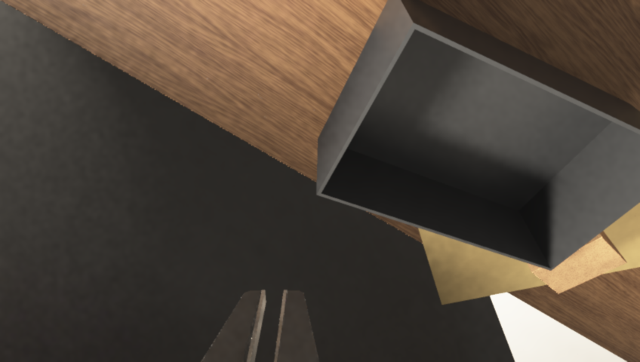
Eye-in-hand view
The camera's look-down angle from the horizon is 51 degrees.
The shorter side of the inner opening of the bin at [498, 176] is 19cm.
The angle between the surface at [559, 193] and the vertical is 0 degrees.
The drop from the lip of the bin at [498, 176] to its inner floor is 11cm.
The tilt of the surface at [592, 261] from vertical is 90 degrees.
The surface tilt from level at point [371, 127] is 0 degrees.
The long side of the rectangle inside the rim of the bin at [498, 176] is 32cm.
